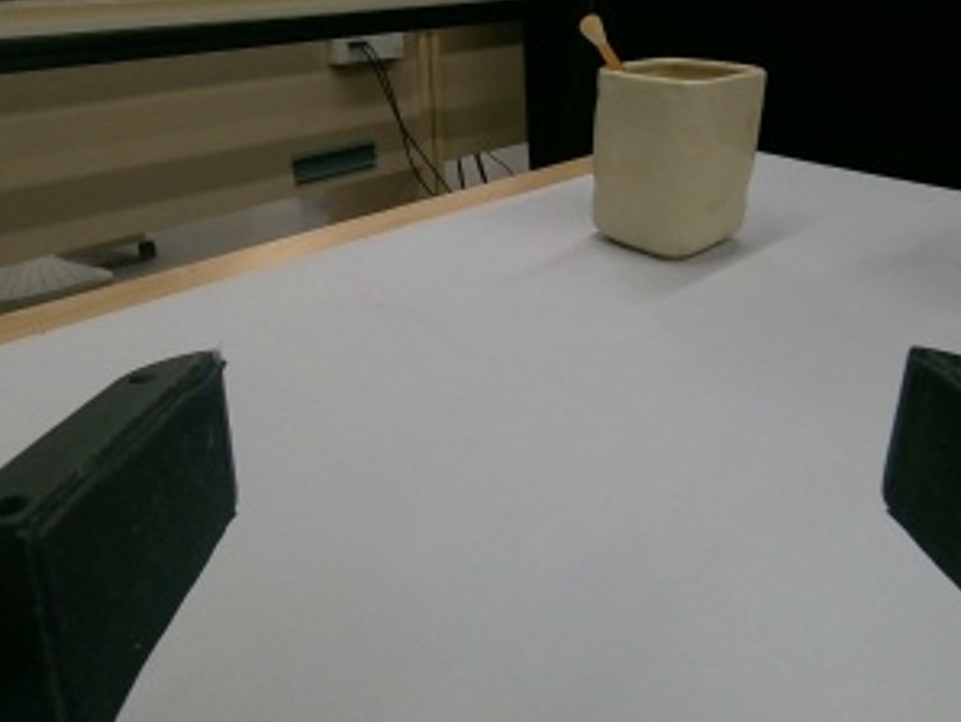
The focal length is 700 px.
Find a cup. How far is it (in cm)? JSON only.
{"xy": [678, 107], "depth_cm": 38.8}
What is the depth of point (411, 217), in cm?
55.2
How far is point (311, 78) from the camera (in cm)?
147.3
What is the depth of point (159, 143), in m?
1.34
